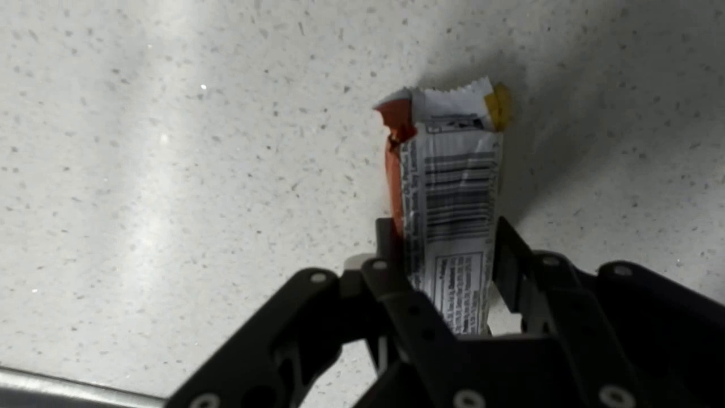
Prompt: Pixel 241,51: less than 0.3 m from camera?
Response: Yes

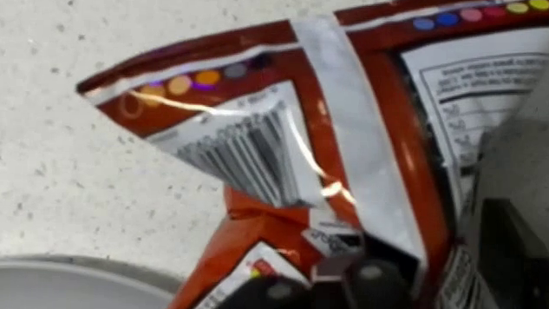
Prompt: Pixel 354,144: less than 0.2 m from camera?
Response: Yes

